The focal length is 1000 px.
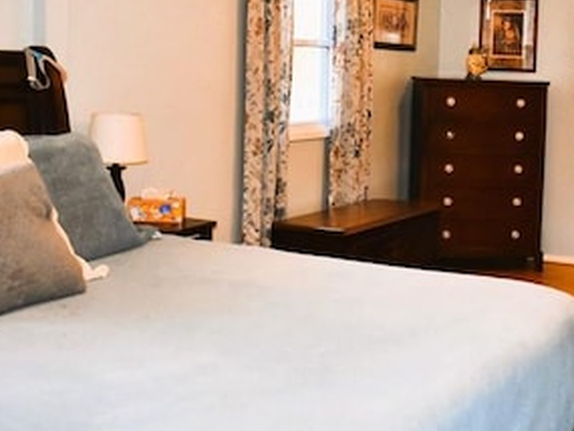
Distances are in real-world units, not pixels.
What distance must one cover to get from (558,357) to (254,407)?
957 millimetres

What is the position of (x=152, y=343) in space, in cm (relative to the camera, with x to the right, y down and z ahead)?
(-30, 29, 235)

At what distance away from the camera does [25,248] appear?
2.69 metres

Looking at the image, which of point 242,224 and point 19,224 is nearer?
point 19,224

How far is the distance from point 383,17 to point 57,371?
16.7 ft

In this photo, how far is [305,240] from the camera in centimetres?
549

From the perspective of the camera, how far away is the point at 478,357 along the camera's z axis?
2277mm

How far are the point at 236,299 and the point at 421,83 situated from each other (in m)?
4.49

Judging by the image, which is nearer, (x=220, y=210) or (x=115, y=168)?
(x=115, y=168)

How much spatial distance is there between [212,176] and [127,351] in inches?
123

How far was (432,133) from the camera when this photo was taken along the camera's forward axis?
699cm

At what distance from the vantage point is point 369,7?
21.0 ft

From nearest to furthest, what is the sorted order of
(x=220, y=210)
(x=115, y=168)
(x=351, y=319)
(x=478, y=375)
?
(x=478, y=375) → (x=351, y=319) → (x=115, y=168) → (x=220, y=210)

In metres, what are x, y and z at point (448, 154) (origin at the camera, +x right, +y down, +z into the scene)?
(1.14, -0.43, 6.99)

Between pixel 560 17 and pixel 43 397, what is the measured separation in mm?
6034

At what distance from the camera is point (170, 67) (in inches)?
197

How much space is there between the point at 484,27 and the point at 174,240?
14.9 ft

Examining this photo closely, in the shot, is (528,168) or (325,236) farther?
(528,168)

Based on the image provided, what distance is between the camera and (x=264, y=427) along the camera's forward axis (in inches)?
72.1

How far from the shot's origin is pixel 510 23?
24.3ft

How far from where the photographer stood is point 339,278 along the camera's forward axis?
9.92 ft

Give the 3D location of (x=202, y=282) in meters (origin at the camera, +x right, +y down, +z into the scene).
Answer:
(-0.24, 0.19, 2.96)

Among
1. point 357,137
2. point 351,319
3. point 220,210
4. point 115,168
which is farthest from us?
point 357,137
